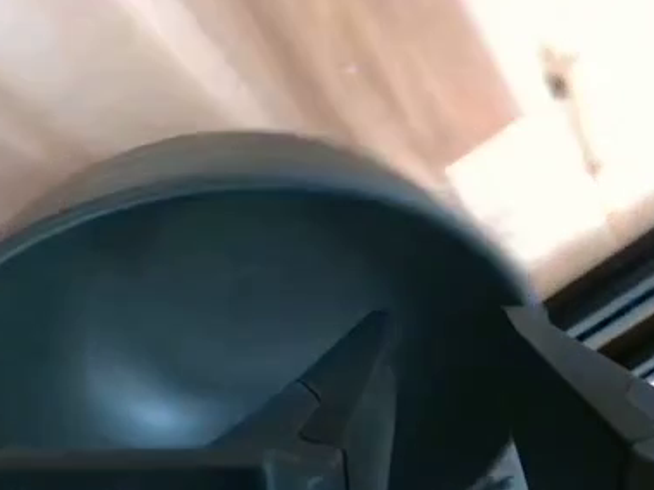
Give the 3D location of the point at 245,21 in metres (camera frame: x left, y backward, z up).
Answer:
(0.021, -0.154, 0.060)

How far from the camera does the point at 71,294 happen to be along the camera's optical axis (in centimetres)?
15.5

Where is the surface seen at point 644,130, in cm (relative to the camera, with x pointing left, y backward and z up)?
(-11.9, -19.6, 4.3)

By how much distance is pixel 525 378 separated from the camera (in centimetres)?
8.6

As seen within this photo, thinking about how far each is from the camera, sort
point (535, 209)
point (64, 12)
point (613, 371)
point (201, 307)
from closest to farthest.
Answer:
1. point (613, 371)
2. point (64, 12)
3. point (201, 307)
4. point (535, 209)

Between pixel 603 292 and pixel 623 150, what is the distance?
6.4cm

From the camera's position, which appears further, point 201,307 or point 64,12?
point 201,307

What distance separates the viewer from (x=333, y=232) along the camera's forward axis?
0.157 meters

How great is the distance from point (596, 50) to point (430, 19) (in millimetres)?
60

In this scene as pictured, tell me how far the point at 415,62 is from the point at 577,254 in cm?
11.3

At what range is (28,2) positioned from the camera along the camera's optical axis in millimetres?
145

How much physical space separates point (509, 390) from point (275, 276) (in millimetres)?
91

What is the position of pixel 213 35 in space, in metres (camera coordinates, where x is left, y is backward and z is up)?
(0.030, -0.155, 0.056)

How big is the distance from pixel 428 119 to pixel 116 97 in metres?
0.092

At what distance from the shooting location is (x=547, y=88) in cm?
18.0

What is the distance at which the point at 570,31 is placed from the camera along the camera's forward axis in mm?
170

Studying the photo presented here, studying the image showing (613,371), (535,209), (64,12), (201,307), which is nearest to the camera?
(613,371)

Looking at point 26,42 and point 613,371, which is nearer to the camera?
point 613,371

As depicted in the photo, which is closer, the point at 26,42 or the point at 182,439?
the point at 26,42

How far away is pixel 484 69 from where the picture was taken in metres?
0.173

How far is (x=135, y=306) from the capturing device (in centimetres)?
16.7

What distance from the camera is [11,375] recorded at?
0.484 ft

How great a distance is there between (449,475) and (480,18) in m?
0.136
